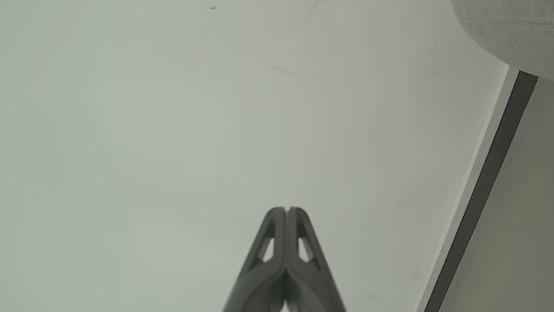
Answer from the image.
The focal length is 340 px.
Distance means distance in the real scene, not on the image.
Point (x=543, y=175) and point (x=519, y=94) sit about 161 millimeters from each other.
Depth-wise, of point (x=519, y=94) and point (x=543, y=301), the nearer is point (x=543, y=301).
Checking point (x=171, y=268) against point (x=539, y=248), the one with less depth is point (x=539, y=248).
